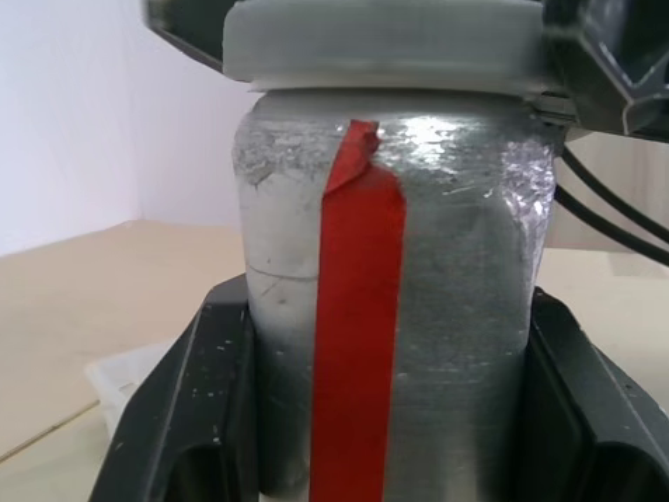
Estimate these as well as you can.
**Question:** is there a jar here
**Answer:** Yes.

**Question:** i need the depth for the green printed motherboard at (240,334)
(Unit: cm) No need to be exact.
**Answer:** This photo doesn't show any green printed motherboard.

